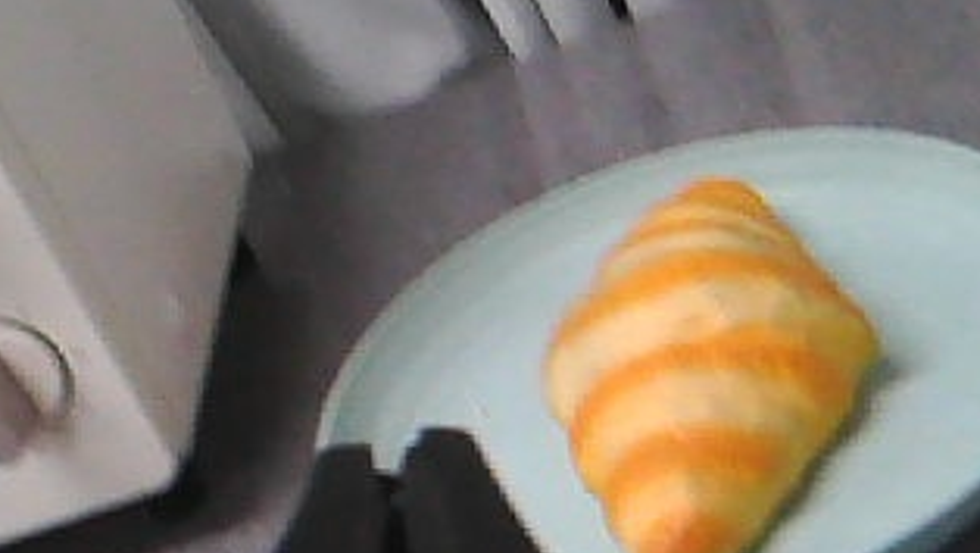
Input: If the hand sits mid-frame, which side of it, right or left, has more room to spare because of the plate at x=962, y=260?
Output: Left.
Input: If the left and right halves of the photo were swapped, would the part of the plate at x=962, y=260 end up in the right half?
Output: No.
